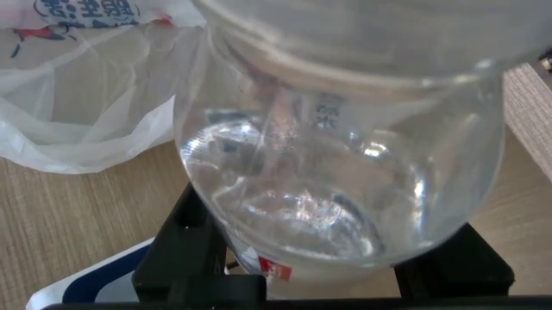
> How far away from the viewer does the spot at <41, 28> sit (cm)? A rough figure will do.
about 29 cm
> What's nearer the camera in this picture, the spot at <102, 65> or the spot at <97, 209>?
the spot at <97, 209>
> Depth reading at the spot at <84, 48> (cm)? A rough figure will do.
about 31 cm
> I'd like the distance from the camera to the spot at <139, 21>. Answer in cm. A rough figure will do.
about 37 cm
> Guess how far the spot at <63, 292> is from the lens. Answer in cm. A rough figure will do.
about 17 cm
